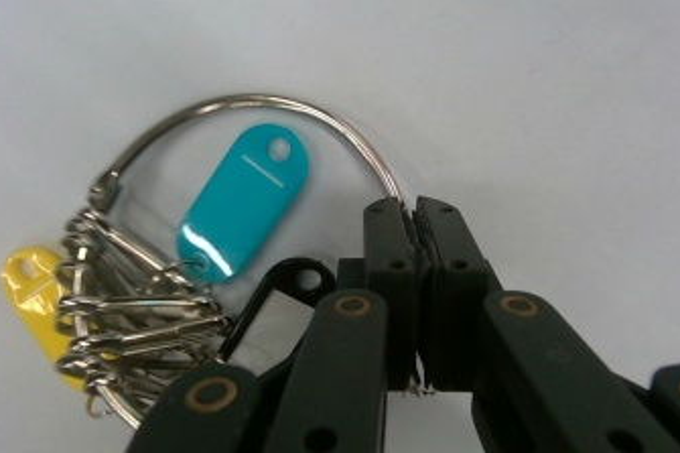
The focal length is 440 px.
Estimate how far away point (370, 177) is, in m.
0.121
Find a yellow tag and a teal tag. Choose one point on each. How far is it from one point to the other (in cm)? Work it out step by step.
Yellow tag: at (33, 291), depth ~ 12.2 cm
Teal tag: at (244, 204), depth ~ 11.4 cm
Gap across the image ~ 6.6 cm
Depth gap = 12.2 - 11.4 = 0.8 cm
Distance = sqrt(gap across the image**2 + depth gap**2) = sqrt(6.6**2 + 0.8**2) = 6.6 cm
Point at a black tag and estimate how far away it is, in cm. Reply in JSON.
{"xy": [281, 295], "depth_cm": 9.6}
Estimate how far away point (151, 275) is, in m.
0.122
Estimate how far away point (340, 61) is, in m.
0.116
